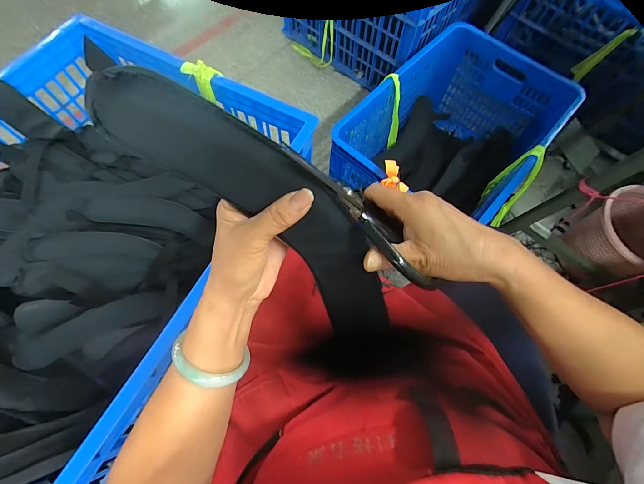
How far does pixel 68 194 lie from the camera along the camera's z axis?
680mm

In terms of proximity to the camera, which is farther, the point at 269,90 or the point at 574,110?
the point at 269,90

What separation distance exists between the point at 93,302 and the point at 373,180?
2.082ft

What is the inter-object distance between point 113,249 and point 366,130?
698mm

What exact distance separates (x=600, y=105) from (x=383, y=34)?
0.72m

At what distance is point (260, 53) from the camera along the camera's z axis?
4.110 ft

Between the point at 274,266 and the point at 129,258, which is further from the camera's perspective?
the point at 129,258

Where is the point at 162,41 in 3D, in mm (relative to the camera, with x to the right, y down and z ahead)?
(-603, -758, 1164)

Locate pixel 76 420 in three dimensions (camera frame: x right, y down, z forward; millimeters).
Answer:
(-455, 330, 572)

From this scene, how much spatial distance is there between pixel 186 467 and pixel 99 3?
1837mm

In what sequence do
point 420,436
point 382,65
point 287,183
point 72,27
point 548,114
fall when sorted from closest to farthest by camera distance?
point 287,183
point 420,436
point 72,27
point 548,114
point 382,65

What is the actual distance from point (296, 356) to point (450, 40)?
0.95 meters

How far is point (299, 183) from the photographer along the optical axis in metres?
0.23

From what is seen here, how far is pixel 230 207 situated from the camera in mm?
257

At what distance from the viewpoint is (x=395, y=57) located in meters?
0.98

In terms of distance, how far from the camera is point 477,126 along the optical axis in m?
1.02

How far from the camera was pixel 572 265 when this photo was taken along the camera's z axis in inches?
34.01

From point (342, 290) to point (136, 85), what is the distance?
0.757 ft

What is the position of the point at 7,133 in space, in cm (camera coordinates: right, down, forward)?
(-66.5, -22.8, 65.1)

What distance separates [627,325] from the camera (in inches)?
10.34

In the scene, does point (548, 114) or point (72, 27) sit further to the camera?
point (548, 114)

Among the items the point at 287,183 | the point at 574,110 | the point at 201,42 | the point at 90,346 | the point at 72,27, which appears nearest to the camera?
the point at 287,183

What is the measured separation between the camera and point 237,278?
0.794 ft
